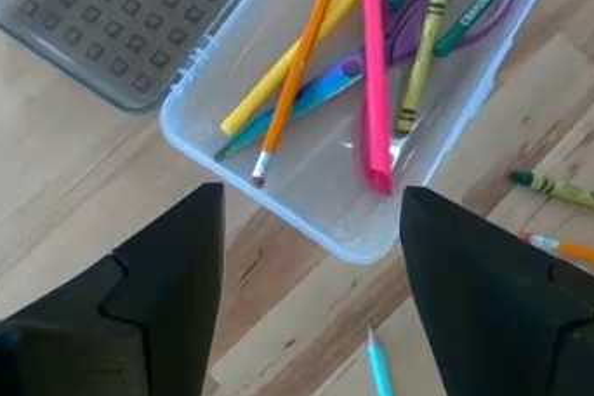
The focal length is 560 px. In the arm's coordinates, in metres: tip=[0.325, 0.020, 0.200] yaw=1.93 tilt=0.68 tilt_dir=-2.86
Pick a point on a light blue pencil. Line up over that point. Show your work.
Light blue pencil: at (377, 358)
Spot straight below the gripper: (269, 276)
Error right in the picture ≈ 0.055 m
Error up in the picture ≈ -0.040 m
Picture right, in the arm's axes = (cos(yaw), sin(yaw)) = (cos(1.93), sin(1.93)) = (-0.352, 0.936)
Picture up, in the arm's axes = (-sin(yaw), cos(yaw)) = (-0.936, -0.352)
Move = error right × picture right + error up × picture up = 0.055 × (-0.352, 0.936) + (-0.040) × (-0.936, -0.352) = (0.018, 0.066) m
New position = tip + move = (0.325, 0.020) + (0.018, 0.066) = (0.343, 0.086) m
Length of the move = √(0.018² + 0.066²) = 0.068 m
Lined up to begin with (within 0.02 m)? 0.068 ≥ 0.02, so no
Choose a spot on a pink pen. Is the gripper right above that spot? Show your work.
Pink pen: at (377, 115)
Spot straight below the gripper: (269, 276)
Error right in the picture ≈ 0.057 m
Error up in the picture ≈ 0.083 m
Picture right, in the arm's axes = (cos(yaw), sin(yaw)) = (cos(1.93), sin(1.93)) = (-0.352, 0.936)
Picture up, in the arm's axes = (-sin(yaw), cos(yaw)) = (-0.936, -0.352)
Move = error right × picture right + error up × picture up = 0.057 × (-0.352, 0.936) + 0.083 × (-0.936, -0.352) = (-0.098, 0.024) m
New position = tip + move = (0.325, 0.020) + (-0.098, 0.024) = (0.227, 0.044) m
Length of the move = √((-0.098)² + 0.024²) = 0.101 m
Lined up (within 0.02 m)? 0.101 ≥ 0.02, so no
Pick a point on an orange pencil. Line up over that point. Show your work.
Orange pencil: at (292, 84)
Spot straight below the gripper: (269, 276)
Error right in the picture ≈ 0.012 m
Error up in the picture ≈ 0.102 m
Picture right, in the arm's axes = (cos(yaw), sin(yaw)) = (cos(1.93), sin(1.93)) = (-0.352, 0.936)
Picture up, in the arm's axes = (-sin(yaw), cos(yaw)) = (-0.936, -0.352)
Move = error right × picture right + error up × picture up = 0.012 × (-0.352, 0.936) + 0.102 × (-0.936, -0.352) = (-0.100, -0.025) m
New position = tip + move = (0.325, 0.020) + (-0.100, -0.025) = (0.225, -0.005) m
Length of the move = √((-0.100)² + (-0.025)²) = 0.103 m
Lined up to begin with (within 0.02 m)? 0.103 ≥ 0.02, so no
